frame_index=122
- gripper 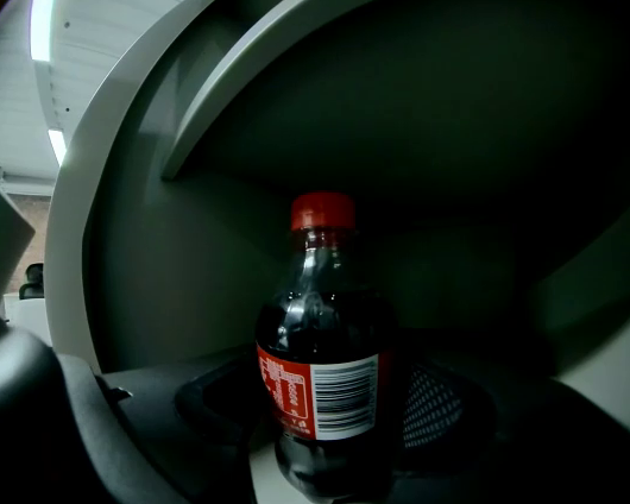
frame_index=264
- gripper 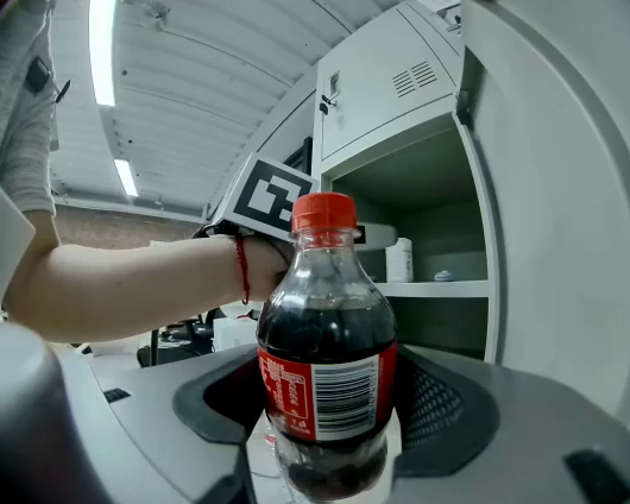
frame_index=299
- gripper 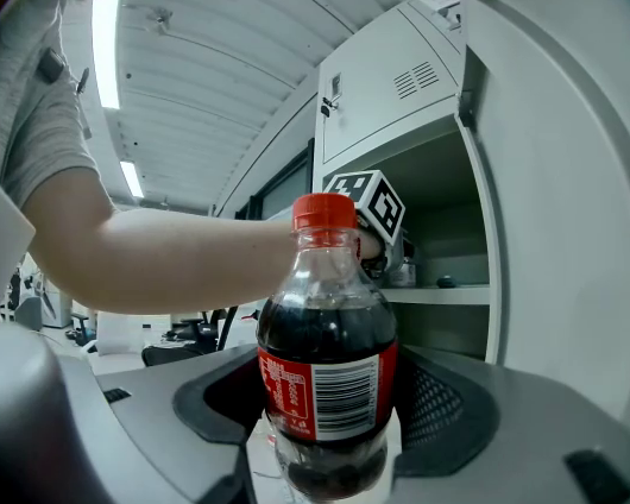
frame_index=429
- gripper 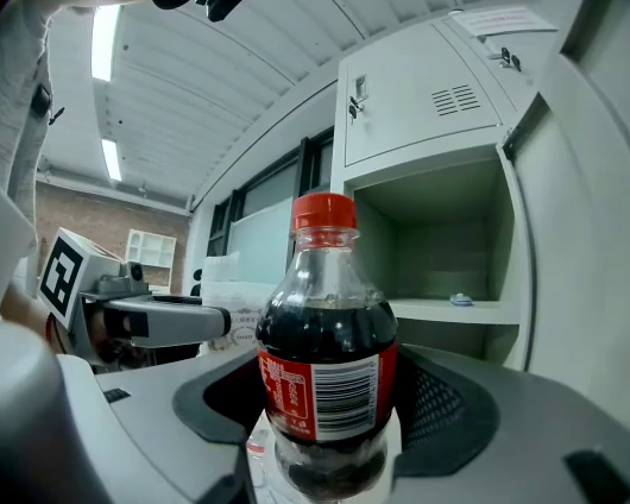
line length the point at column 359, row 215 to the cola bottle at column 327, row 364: 35 centimetres
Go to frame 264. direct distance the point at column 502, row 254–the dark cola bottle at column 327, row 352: 18 centimetres
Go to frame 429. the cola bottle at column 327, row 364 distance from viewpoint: 5 centimetres
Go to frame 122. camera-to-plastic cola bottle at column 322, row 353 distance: 5 centimetres
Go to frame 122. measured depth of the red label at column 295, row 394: 5 centimetres
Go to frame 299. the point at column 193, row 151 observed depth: 197 centimetres
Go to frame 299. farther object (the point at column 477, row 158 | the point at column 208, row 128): The point at column 208, row 128
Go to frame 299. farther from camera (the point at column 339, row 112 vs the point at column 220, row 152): The point at column 220, row 152
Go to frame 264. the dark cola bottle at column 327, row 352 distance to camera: 6 centimetres
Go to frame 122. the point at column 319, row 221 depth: 6 centimetres
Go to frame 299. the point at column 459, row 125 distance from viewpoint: 14 centimetres
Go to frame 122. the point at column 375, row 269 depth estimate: 32 centimetres
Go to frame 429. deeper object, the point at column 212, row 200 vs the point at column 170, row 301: The point at column 212, row 200
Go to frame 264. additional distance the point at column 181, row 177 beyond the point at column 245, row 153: 39 centimetres
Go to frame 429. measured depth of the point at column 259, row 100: 142 centimetres
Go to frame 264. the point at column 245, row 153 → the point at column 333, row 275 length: 252 centimetres
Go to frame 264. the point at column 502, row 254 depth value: 11 centimetres
